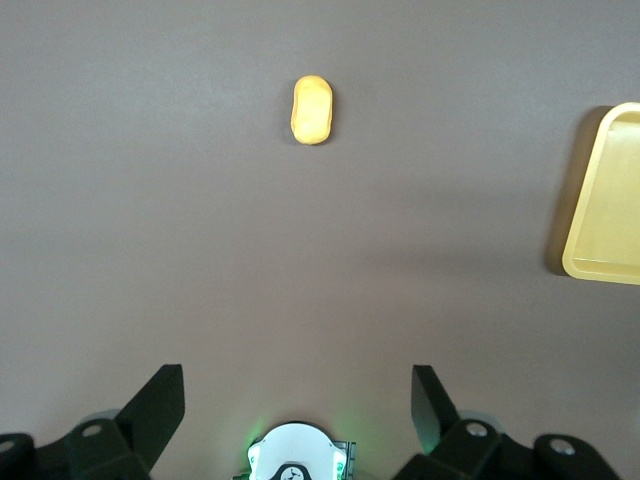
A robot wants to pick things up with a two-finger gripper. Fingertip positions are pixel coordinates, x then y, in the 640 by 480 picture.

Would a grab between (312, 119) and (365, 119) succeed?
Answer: No

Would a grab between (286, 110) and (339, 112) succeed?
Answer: Yes

